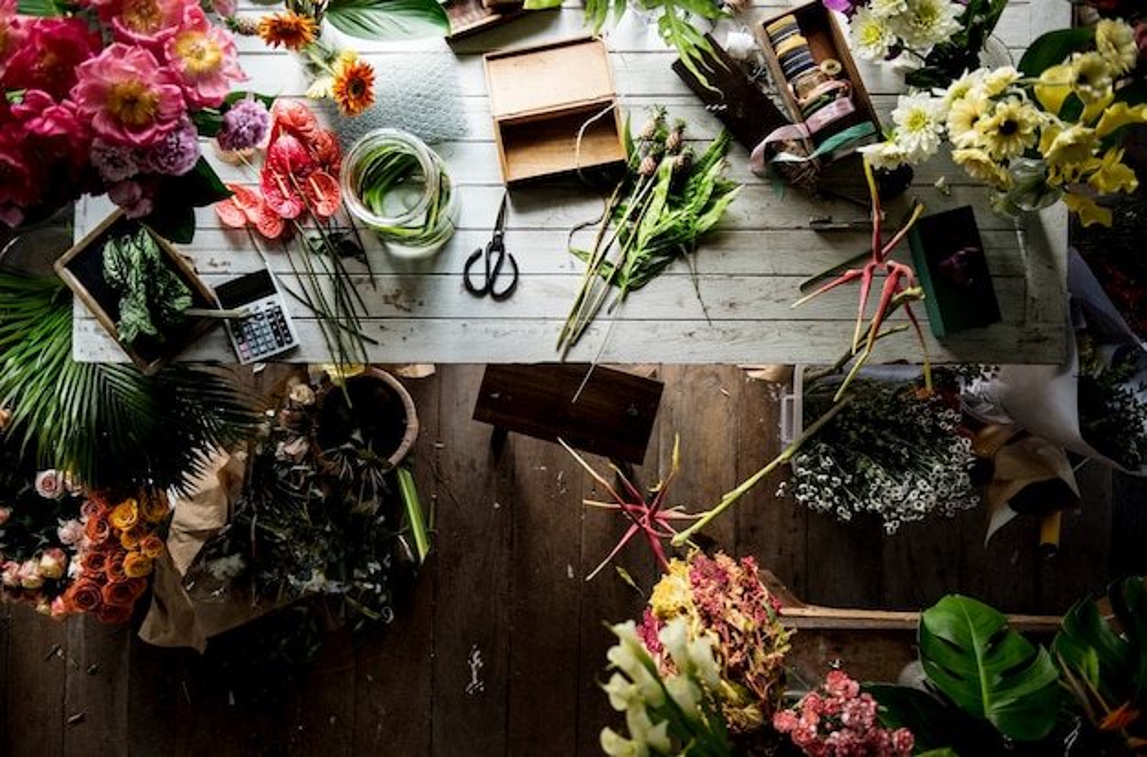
> camera to the wooden box located at 107,297 distance pls
Reply in plain English.
The depth is 2.66 m.
> camera to the baby's breath bunch located at 885,457 distance pls
Reply in plain English.
The depth is 3.00 m.
> camera to the flower stem bundle located at 649,219 distance pls
Reply in plain English.
The depth is 2.68 m.
> camera to the dried flower bunch located at 316,514 distance pls
Reply in plain English.
The depth is 3.18 m.
> Need to know how long the flower stem bundle located at 649,219 is before moving on. Reply in plain English.
That's around 0.49 m.
> What's the actual width across the baby's breath bunch located at 885,457? Reply in plain English.
Probably around 0.36 m.
